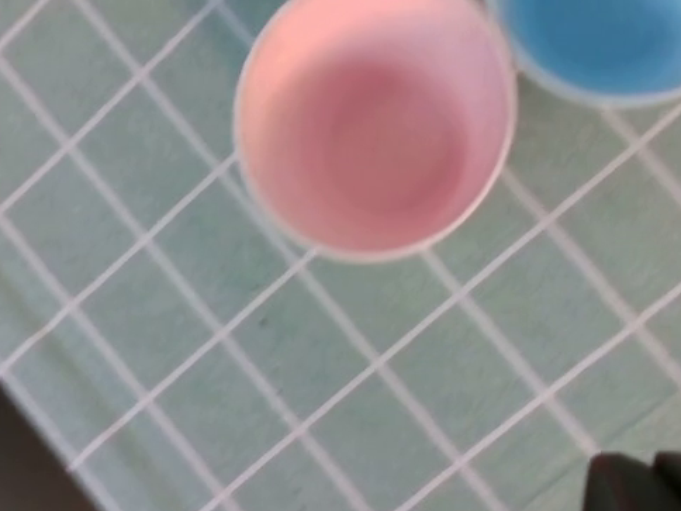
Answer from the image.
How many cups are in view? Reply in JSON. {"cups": 2}
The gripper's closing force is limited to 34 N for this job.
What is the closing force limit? 34 N
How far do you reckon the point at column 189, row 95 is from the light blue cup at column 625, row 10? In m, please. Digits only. 0.165
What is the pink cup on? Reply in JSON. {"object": "pink cup", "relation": "on", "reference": "green surface with a pale line grid"}
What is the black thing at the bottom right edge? It looks like the tip of the gripper.
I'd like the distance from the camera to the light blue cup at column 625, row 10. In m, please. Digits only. 0.314
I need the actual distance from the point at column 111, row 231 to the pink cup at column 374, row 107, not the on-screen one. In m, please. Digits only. 0.117
